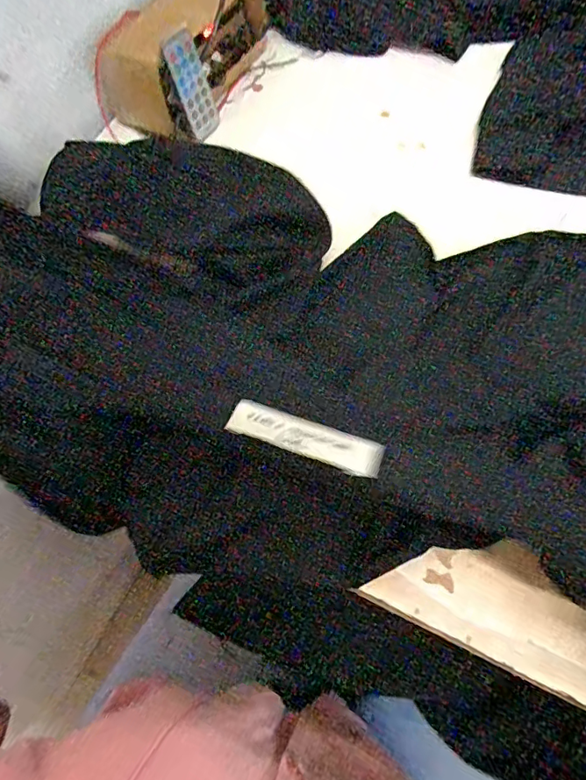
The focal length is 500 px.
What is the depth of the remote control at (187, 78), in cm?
47.0
